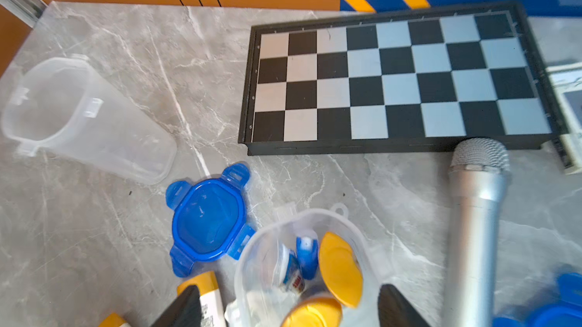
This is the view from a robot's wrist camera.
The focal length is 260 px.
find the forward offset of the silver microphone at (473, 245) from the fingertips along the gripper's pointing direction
10.4 cm
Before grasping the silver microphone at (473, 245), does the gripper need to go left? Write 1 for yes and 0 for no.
0
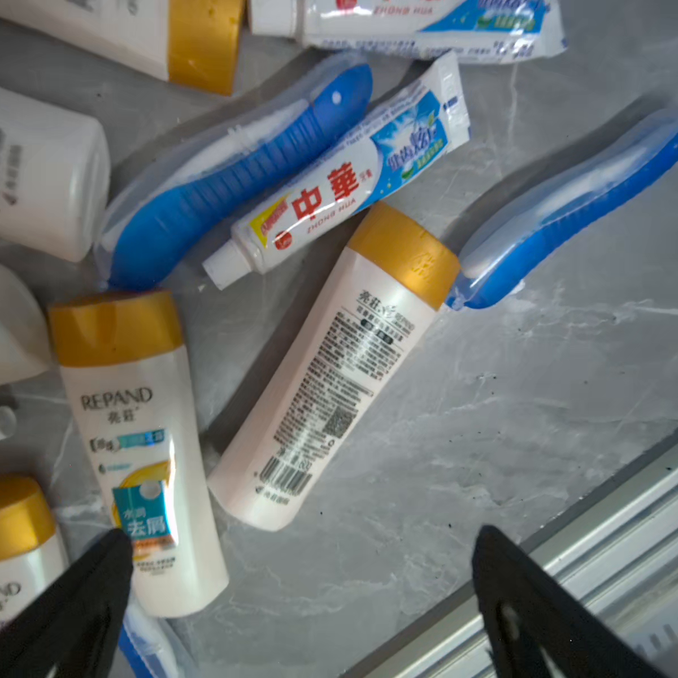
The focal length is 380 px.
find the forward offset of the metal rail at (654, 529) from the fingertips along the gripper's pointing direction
8.5 cm
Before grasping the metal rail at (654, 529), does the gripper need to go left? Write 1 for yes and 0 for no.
0
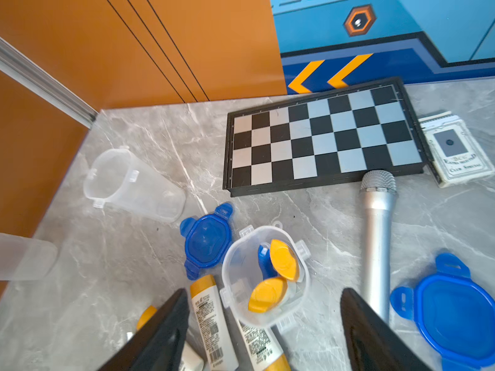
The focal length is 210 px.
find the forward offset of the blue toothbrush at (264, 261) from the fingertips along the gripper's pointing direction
9.7 cm
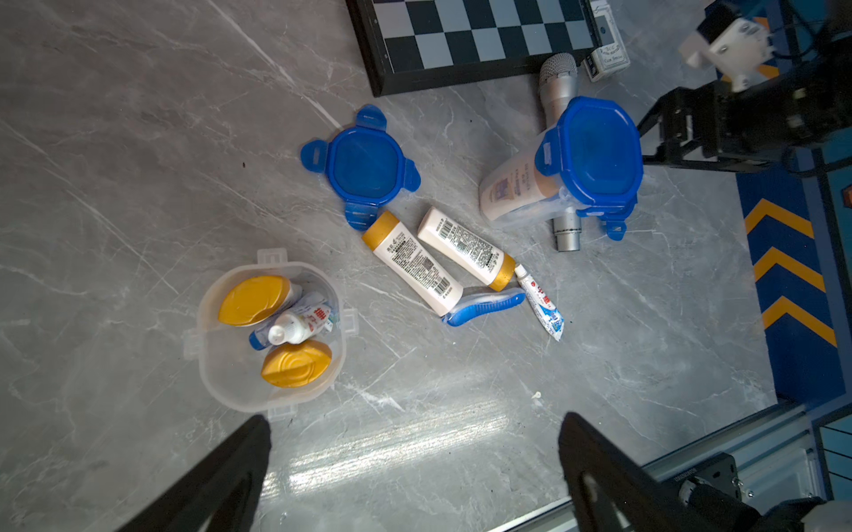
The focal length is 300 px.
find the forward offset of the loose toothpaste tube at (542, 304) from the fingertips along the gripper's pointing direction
24.1 cm
